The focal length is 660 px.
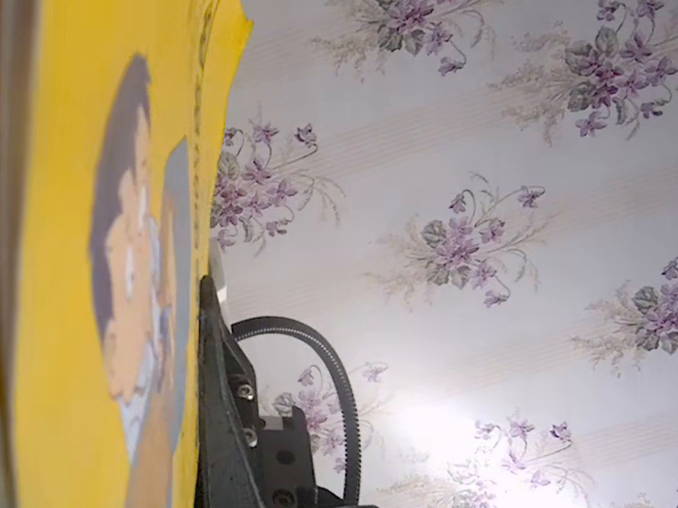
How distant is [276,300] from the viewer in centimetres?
69.0

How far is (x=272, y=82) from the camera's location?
2.178 ft

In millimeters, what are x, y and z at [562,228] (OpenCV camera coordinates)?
(197, -21, 772)

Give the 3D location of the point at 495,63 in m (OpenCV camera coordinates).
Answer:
(0.130, -0.166, 0.730)

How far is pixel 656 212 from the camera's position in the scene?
798mm

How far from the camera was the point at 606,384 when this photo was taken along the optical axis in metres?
0.80

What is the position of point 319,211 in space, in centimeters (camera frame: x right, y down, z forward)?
(-2.5, -3.9, 69.4)

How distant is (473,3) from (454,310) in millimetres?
272

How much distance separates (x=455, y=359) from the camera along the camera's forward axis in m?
0.76

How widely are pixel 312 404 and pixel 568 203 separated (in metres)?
0.30

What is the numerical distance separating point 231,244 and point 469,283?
0.24 meters

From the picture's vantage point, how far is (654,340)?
2.670 feet

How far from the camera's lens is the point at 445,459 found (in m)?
0.76

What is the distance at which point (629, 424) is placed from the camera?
0.82 metres

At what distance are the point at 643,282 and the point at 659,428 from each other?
5.60 inches

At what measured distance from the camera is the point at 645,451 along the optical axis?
82.3cm
